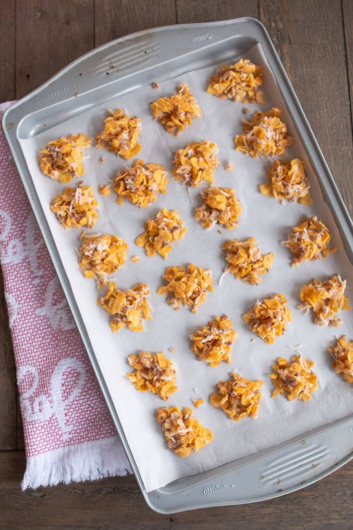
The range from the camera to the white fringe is 22.6 inches.
